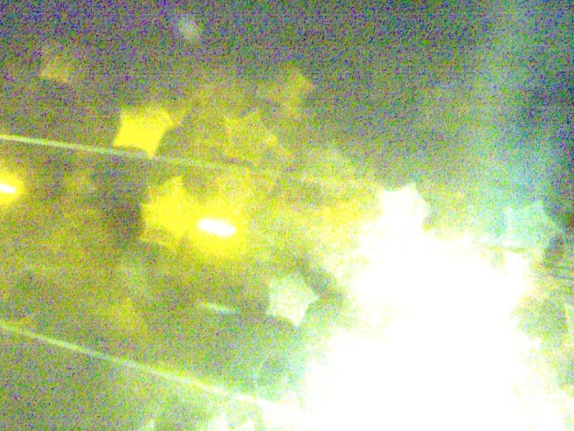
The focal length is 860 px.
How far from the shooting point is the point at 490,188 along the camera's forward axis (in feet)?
21.0

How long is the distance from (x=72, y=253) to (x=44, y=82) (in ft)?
5.54

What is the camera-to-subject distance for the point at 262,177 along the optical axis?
24.2ft

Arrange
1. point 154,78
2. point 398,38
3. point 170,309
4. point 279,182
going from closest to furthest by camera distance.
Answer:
point 398,38, point 279,182, point 154,78, point 170,309

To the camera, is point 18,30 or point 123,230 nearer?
point 123,230

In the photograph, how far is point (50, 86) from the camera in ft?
27.9

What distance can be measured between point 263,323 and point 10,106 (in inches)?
144

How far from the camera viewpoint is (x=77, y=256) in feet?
27.5

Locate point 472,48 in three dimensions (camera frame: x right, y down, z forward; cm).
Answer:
(139, -121, 654)

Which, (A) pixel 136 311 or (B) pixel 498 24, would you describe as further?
(A) pixel 136 311

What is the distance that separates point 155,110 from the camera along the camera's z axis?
25.8ft

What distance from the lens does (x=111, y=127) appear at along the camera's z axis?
26.7 feet

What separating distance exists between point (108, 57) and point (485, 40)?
11.9 feet

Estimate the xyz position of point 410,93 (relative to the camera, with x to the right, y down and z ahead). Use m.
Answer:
(0.95, -0.92, 6.75)

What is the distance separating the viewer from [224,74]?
7.54 meters

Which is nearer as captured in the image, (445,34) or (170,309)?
(445,34)

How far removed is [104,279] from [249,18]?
275cm

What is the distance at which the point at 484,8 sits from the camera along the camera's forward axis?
21.2 feet

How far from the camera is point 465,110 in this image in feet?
21.4

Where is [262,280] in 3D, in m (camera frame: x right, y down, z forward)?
(-0.22, 0.52, 7.34)

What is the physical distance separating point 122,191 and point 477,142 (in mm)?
3312

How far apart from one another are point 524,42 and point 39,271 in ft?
16.4

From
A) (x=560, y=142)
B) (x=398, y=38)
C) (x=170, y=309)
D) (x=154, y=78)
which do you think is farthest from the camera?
(x=170, y=309)
